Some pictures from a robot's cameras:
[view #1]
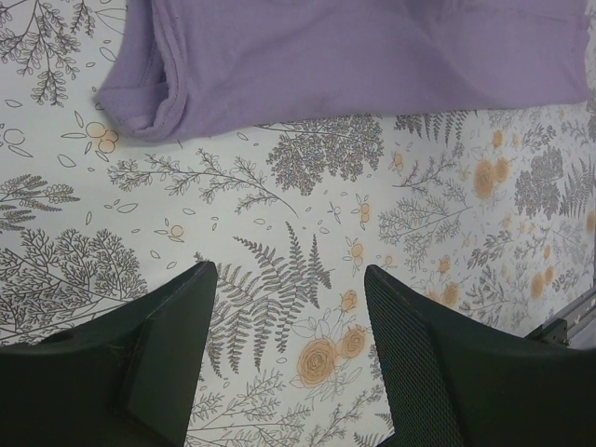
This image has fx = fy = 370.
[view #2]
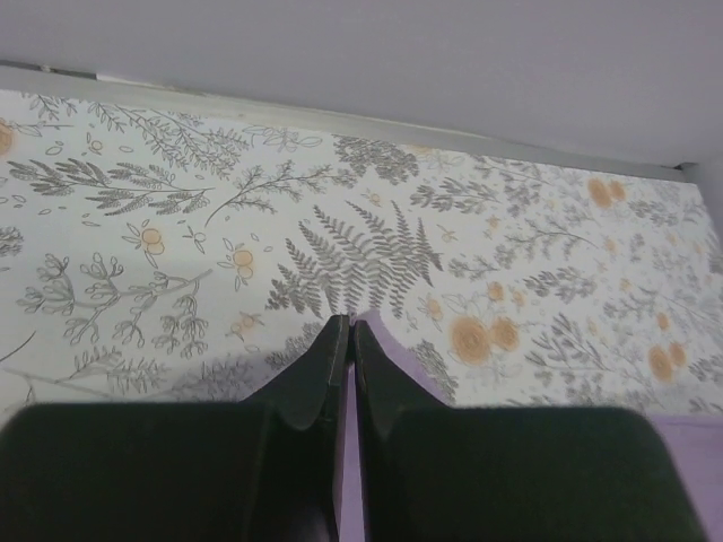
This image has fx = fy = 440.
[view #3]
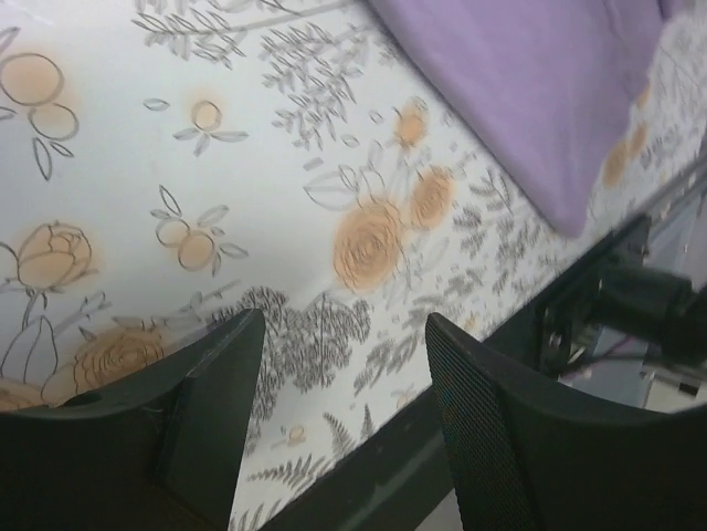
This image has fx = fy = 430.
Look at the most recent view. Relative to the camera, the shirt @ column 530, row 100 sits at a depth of 23.6 centimetres.
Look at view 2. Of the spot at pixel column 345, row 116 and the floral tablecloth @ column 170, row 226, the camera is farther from the spot at pixel column 345, row 116.
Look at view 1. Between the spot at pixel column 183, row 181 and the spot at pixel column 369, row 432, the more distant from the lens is the spot at pixel column 369, row 432.
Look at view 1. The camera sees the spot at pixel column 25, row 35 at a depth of 17.6 centimetres.
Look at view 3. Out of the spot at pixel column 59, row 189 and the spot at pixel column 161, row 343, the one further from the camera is the spot at pixel column 161, row 343.
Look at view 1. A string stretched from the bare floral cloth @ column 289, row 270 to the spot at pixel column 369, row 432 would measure 19.0 centimetres.
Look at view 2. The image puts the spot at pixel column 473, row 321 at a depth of 37.0 centimetres.
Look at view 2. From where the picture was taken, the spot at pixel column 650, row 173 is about 60.8 centimetres away.
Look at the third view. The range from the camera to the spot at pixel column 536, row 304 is 32.1 centimetres.
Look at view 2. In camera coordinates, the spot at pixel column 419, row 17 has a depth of 30.8 centimetres.
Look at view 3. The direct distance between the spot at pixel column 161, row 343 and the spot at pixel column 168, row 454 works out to 7.4 centimetres.
